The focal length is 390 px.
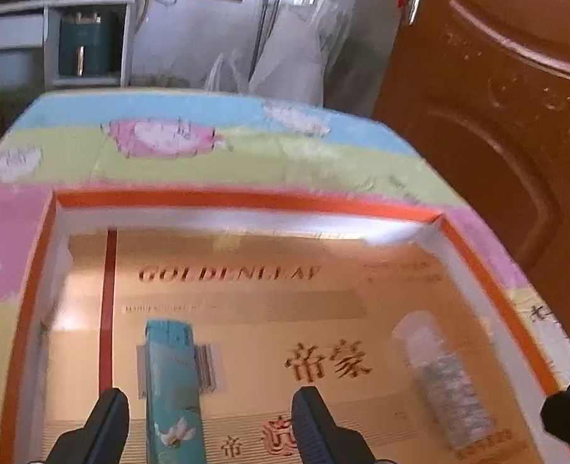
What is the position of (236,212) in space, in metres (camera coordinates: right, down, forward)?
(-0.032, -0.013, 0.256)

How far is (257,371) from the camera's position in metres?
0.177

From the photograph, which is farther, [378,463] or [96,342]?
[96,342]

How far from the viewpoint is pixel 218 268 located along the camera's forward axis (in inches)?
9.04

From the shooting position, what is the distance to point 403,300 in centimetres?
25.2

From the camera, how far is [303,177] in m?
0.366

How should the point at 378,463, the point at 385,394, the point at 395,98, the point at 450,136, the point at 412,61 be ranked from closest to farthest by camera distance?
1. the point at 378,463
2. the point at 385,394
3. the point at 450,136
4. the point at 412,61
5. the point at 395,98

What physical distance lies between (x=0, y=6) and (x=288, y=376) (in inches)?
63.02

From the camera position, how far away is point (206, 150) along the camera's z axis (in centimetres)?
36.9

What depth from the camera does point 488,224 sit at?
69.6cm

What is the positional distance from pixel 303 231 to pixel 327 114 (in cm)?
35.6

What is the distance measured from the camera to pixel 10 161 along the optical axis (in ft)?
0.930

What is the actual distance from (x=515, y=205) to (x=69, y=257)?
2.334ft

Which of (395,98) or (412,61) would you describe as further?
(395,98)

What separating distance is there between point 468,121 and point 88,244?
30.69 inches

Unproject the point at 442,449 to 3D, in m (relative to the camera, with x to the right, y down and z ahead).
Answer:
(0.090, 0.108, 0.169)

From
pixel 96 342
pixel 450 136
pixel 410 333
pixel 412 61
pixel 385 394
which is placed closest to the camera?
pixel 96 342

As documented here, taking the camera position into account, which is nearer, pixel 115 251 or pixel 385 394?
pixel 385 394

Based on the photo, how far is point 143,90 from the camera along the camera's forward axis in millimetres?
495

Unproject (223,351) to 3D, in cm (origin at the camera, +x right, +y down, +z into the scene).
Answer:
(-3.0, 5.8, 18.2)

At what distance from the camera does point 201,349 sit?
17.9 cm

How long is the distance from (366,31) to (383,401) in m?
1.618

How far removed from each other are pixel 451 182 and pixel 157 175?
68.4cm
